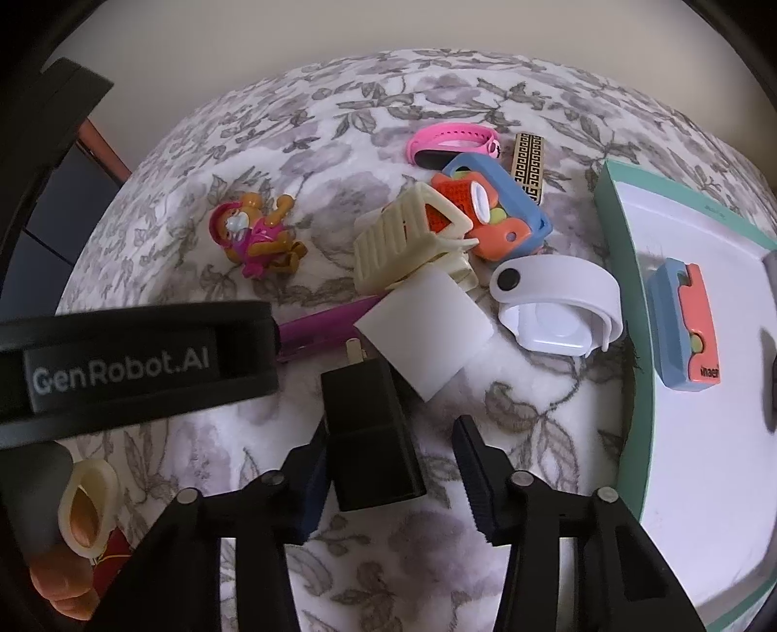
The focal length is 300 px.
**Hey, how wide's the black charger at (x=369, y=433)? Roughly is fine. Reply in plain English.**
From the image, the width of the black charger at (x=369, y=433) is estimated at 3 cm.

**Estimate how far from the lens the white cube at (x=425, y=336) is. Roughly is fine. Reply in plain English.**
From the lens, the white cube at (x=425, y=336) is about 12 cm away.

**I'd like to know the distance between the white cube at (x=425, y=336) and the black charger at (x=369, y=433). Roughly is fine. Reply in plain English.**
distance from the white cube at (x=425, y=336) to the black charger at (x=369, y=433) is roughly 4 cm

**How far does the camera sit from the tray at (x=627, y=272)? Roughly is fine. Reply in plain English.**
The picture puts the tray at (x=627, y=272) at a depth of 11 cm.

